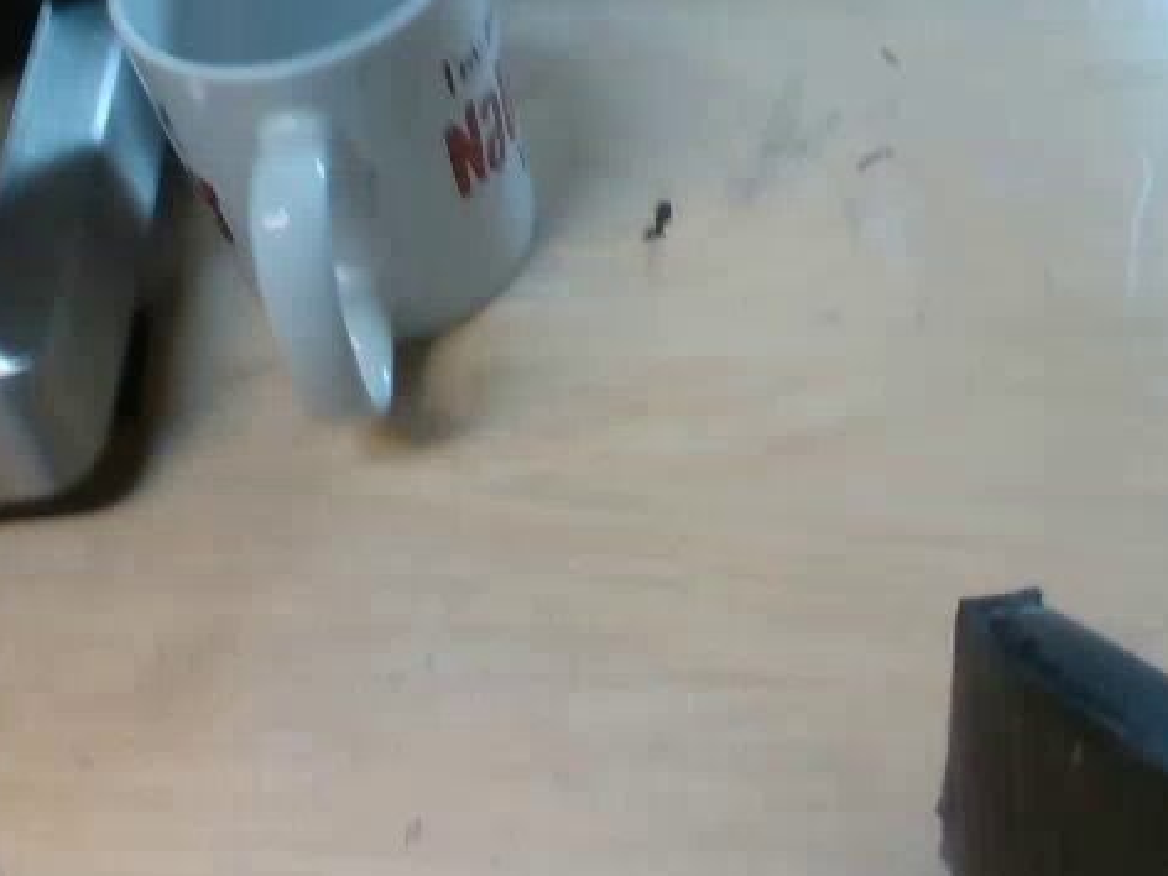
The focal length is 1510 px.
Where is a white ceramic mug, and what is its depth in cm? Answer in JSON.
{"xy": [327, 105], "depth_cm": 31.0}
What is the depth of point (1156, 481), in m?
0.314
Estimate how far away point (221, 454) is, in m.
0.370
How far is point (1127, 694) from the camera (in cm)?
8.7
